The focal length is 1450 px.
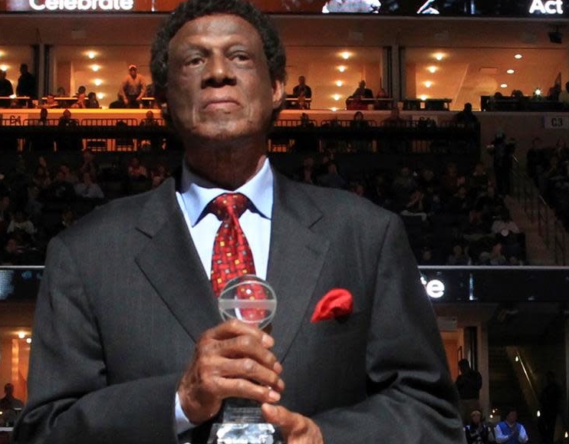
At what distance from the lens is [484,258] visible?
23327 mm

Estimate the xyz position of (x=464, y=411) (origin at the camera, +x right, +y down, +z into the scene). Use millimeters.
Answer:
(2450, 2581, 19789)

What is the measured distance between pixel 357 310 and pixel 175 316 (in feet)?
1.46

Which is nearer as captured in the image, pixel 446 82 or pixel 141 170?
pixel 141 170

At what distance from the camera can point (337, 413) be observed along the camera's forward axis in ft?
11.2

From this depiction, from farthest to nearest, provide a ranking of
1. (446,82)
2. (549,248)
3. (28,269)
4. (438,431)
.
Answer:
(446,82) → (549,248) → (28,269) → (438,431)

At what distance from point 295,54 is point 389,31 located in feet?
8.80

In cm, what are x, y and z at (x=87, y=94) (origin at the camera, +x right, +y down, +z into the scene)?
(-500, -324, 3693)

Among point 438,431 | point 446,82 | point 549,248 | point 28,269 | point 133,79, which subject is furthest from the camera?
point 446,82

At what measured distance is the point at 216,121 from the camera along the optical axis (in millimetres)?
3716

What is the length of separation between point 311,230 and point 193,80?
19.6 inches

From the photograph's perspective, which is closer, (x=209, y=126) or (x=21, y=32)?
(x=209, y=126)

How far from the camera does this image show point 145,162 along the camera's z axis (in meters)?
29.7

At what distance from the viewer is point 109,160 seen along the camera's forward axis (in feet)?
98.1

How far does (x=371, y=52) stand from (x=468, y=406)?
763 inches

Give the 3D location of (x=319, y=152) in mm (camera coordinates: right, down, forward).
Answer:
(735, -1470, 30572)

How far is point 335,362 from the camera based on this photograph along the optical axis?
138 inches

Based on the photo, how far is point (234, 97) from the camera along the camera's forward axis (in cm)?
372

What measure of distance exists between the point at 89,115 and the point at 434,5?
881cm

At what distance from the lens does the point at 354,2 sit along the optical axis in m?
35.3

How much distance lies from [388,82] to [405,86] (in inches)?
17.6

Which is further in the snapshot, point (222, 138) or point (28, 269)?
point (28, 269)

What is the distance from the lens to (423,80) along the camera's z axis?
39950mm
